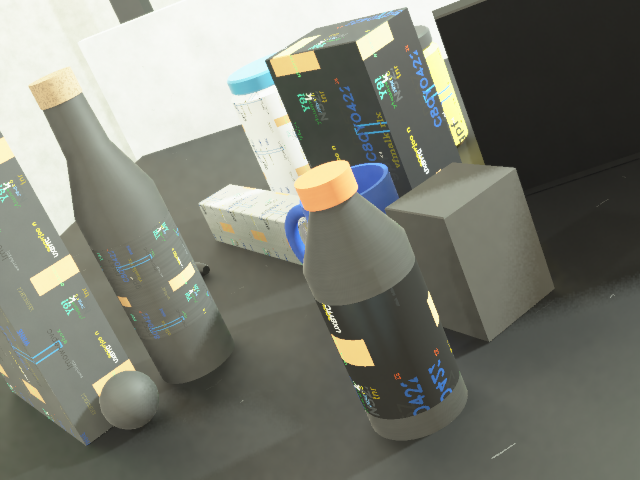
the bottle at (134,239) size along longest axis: 233 millimetres
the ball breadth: 38 millimetres
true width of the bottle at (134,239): 57 millimetres
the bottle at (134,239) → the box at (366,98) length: 201 millimetres
